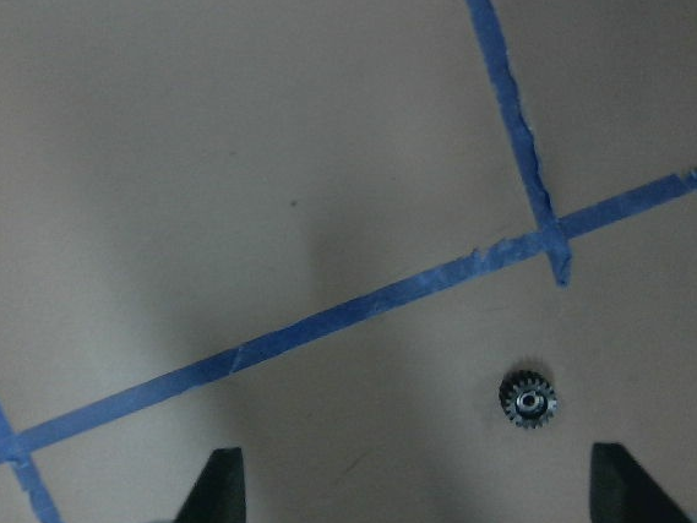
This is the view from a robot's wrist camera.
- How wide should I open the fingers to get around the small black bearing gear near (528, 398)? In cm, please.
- Probably around 2.6 cm.
